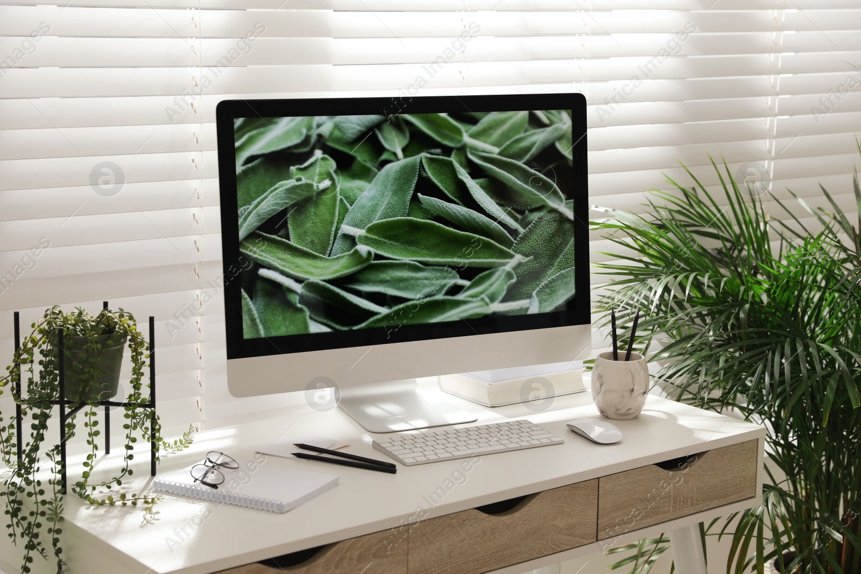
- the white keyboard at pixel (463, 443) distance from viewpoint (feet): 5.5
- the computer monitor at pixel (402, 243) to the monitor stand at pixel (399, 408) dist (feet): 0.9
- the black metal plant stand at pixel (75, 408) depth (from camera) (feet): 5.2
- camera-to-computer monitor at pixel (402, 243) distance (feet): 5.8
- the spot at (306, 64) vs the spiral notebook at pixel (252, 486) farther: spot at (306, 64)
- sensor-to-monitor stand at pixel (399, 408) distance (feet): 6.0
